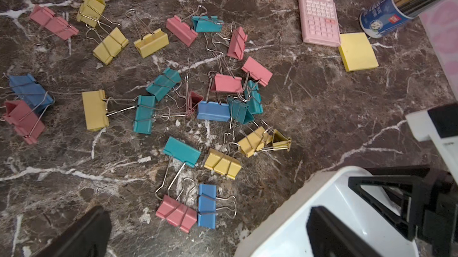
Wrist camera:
The separation between the fingertips and the pink clip located at 253,68 measures twenty-nine centimetres.
The separation between the fingertips and the teal binder clip located at 183,152 measures twenty-one centimetres.
The separation between the fingertips and the blue binder clip located at 206,24 measures thirty-one centimetres.
